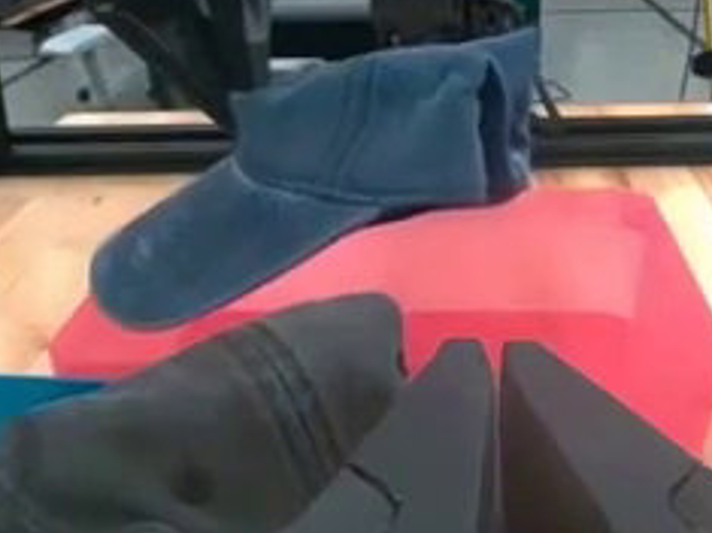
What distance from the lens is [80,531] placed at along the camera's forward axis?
24.0 cm

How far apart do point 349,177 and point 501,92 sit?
5.7cm

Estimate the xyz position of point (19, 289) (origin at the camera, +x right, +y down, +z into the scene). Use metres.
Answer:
(-0.198, 0.013, 0.594)

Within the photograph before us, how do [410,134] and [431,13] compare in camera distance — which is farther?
[431,13]

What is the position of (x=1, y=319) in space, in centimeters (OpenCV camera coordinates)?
(-19.6, 2.9, 55.7)

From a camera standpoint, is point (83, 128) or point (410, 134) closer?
point (410, 134)

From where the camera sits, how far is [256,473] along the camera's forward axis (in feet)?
0.806

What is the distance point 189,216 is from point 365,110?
0.084 metres

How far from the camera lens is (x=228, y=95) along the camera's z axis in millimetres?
381

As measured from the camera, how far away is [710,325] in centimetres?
35.5

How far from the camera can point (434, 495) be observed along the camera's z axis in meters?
0.069

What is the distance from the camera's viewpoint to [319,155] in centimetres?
33.5

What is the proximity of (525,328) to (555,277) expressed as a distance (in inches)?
1.33

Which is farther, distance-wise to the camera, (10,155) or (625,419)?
(10,155)

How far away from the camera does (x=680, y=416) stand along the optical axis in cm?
34.9

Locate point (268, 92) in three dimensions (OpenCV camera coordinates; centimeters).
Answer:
(-3.1, -6.2, 34.8)

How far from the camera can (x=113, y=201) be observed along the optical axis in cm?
72.2

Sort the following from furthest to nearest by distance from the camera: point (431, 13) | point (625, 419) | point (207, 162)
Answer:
point (207, 162), point (431, 13), point (625, 419)

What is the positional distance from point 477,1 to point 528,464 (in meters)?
0.645

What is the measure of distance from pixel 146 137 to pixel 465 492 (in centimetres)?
77.3

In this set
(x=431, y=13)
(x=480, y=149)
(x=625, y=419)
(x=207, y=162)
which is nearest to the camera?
(x=625, y=419)

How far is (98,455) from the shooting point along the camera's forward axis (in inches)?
9.87

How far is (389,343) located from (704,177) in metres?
0.514
